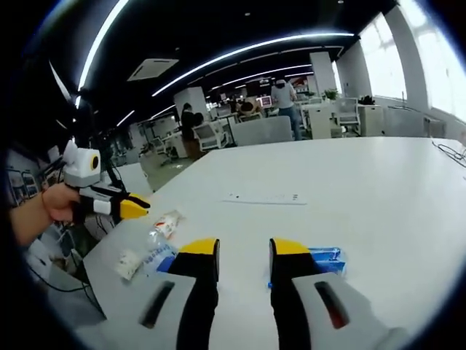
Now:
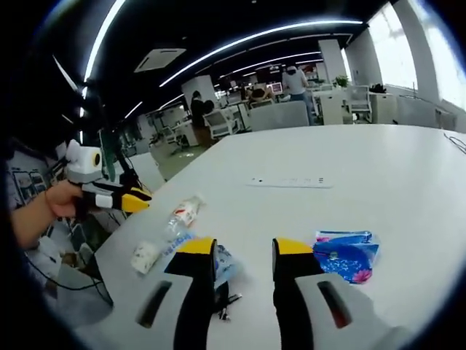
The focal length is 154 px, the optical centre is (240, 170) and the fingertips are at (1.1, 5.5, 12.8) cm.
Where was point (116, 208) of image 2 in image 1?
[112, 214]
